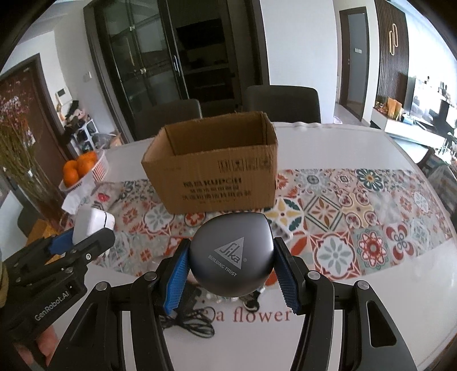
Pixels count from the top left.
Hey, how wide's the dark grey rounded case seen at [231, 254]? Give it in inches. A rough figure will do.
2 inches
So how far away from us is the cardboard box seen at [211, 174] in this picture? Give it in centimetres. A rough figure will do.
28 centimetres
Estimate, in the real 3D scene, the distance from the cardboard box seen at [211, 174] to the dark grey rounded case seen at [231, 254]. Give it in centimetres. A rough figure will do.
20 centimetres
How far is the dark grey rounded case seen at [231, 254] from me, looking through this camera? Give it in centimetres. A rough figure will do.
10 centimetres
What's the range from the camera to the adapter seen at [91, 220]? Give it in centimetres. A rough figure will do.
11 centimetres
